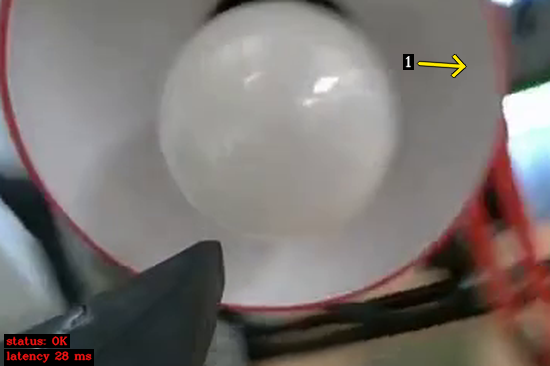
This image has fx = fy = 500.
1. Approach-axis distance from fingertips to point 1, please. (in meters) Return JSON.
{"result_m": 0.073}
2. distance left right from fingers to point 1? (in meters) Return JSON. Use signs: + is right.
{"right_m": 0.027}
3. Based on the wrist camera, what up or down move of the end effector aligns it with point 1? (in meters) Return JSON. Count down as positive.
{"down_m": -0.031}
